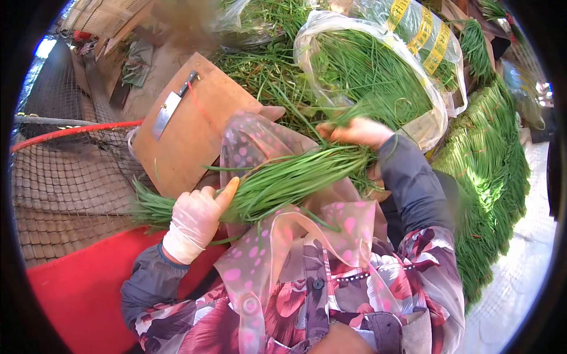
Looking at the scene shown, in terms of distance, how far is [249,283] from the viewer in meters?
0.175

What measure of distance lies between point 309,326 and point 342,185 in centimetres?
36.4

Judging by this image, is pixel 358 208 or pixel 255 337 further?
pixel 358 208

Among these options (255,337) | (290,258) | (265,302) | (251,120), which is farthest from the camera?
(251,120)

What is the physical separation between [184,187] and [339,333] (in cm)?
54.4

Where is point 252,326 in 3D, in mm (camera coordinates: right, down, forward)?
(-32, 146, 128)

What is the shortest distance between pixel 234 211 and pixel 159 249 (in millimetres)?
142

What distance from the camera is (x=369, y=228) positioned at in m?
0.215

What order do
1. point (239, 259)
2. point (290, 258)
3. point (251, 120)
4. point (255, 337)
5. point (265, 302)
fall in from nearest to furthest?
point (255, 337) < point (265, 302) < point (290, 258) < point (239, 259) < point (251, 120)

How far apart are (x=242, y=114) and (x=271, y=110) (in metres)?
0.153

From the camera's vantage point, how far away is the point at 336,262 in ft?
0.645

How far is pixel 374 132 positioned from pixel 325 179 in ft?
0.419

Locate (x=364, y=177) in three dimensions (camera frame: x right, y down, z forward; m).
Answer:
(0.314, 0.007, 0.676)

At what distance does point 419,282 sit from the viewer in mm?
144

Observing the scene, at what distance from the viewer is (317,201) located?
0.390m

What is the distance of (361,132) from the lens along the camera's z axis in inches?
11.91

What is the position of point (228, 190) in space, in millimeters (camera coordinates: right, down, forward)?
(-87, 21, 269)

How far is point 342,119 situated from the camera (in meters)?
0.327

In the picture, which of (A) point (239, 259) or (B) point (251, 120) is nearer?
(A) point (239, 259)

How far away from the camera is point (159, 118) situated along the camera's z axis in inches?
19.86

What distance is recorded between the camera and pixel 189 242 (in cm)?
22.7

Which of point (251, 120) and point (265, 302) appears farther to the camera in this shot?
point (251, 120)

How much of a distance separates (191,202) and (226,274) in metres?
0.115
